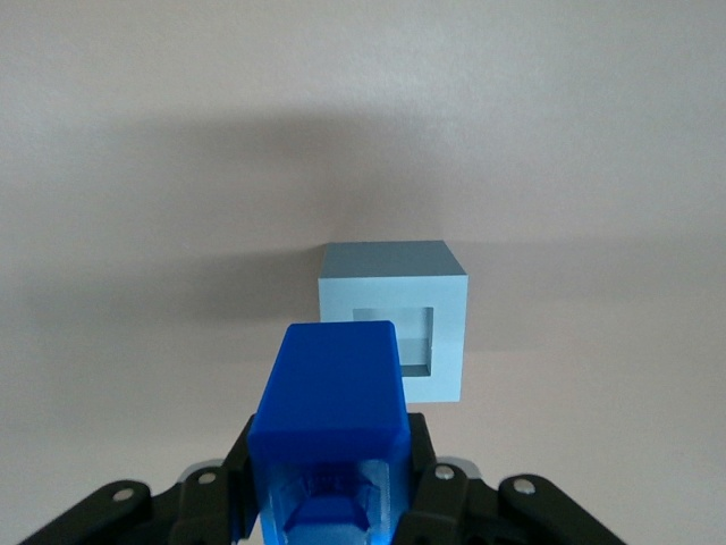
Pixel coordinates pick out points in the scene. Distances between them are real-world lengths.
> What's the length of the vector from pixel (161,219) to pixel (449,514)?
approx. 0.311 meters
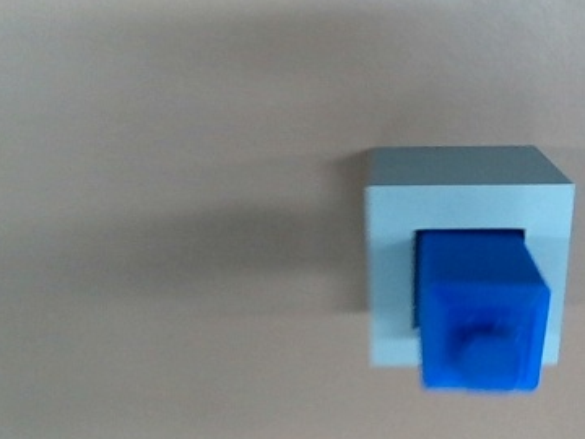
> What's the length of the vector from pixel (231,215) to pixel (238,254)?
approx. 0.024 meters
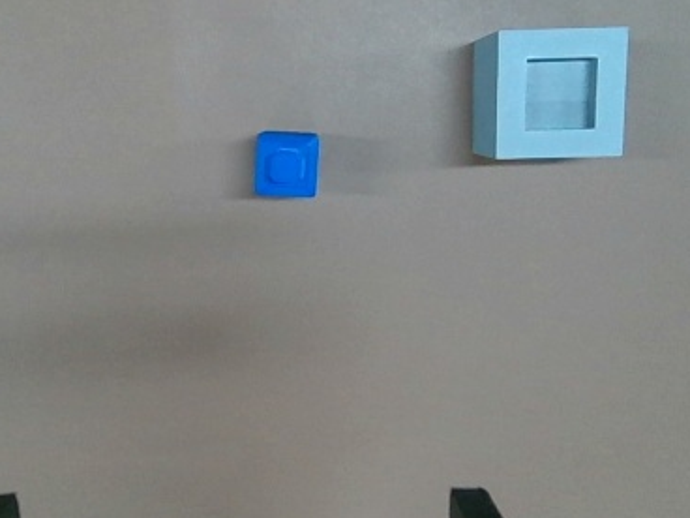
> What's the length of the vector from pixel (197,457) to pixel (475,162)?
approx. 0.356 meters
